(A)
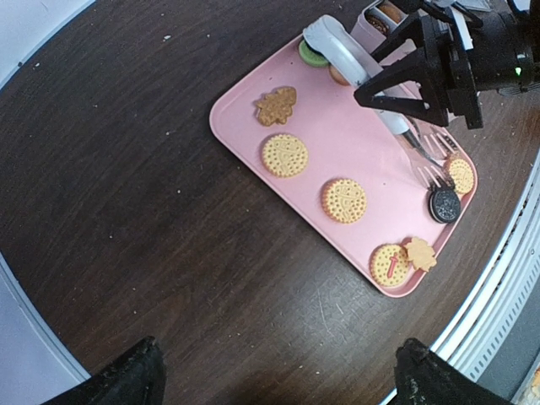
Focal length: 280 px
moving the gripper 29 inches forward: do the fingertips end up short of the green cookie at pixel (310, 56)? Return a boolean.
false
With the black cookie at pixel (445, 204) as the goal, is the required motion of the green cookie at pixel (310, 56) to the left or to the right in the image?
right
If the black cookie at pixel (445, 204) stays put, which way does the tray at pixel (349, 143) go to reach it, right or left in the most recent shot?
right
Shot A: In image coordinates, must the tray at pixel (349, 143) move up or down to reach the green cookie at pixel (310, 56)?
up
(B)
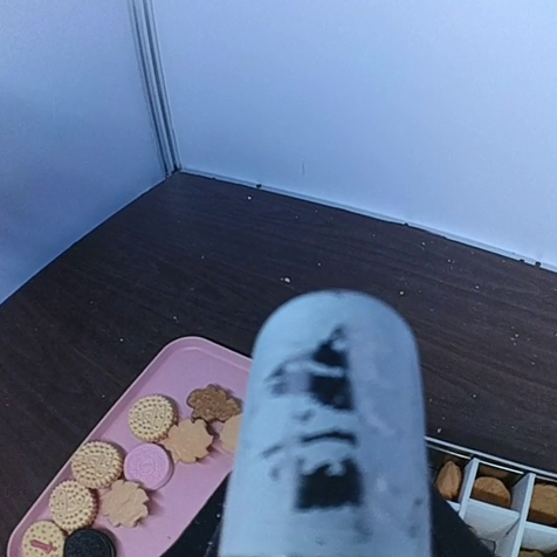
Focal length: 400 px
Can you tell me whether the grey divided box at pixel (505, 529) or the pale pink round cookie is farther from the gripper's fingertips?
the pale pink round cookie
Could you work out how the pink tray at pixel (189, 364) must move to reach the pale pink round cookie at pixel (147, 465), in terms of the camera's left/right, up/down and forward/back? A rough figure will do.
left by 1 inch; down by 3 inches; back by 4 inches
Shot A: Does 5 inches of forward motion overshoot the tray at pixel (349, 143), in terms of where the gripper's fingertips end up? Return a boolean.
false
